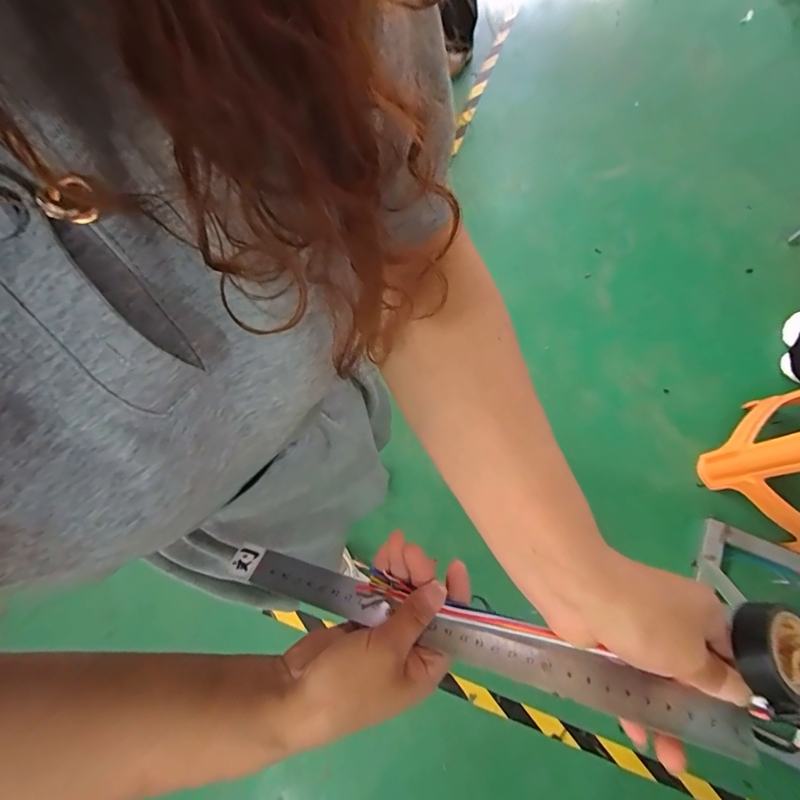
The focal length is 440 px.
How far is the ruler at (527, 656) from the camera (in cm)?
28.0
